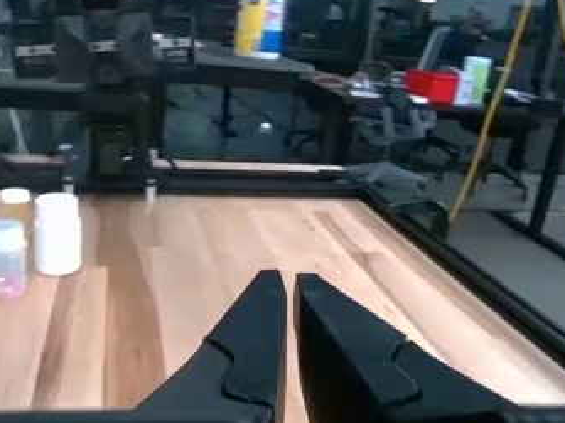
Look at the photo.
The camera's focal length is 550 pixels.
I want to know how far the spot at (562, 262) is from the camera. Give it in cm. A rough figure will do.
Somewhere near 297cm.
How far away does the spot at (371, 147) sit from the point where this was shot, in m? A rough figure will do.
The spot at (371, 147) sits about 3.92m away.
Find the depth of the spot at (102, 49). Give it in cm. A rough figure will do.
It's roughly 54cm from the lens.
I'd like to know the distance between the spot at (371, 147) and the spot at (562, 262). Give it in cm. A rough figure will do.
approx 146cm
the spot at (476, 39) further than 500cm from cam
Nope
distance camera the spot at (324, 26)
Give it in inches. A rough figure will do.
I'd say 141in.
